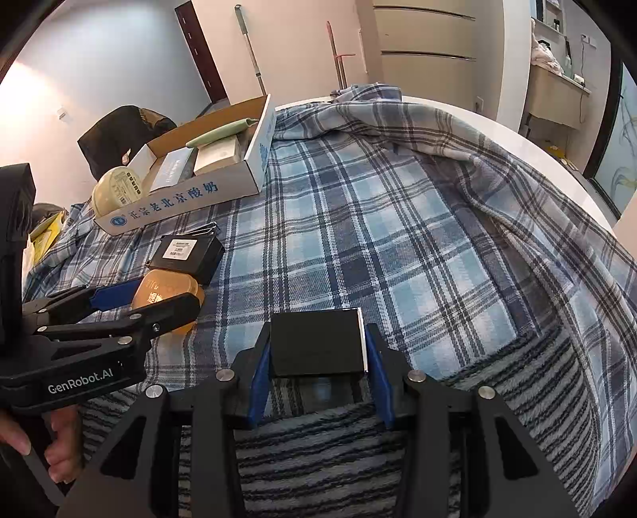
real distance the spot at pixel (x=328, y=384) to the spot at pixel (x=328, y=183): 160 millimeters
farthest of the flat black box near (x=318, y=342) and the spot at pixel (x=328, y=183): the spot at pixel (x=328, y=183)
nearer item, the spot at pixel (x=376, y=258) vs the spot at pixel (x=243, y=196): the spot at pixel (x=376, y=258)
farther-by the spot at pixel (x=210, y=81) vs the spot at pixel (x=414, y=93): 1987 millimeters
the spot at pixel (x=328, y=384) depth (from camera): 116 millimeters
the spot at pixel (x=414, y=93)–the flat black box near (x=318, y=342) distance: 1305 millimeters
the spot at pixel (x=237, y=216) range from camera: 203 millimeters
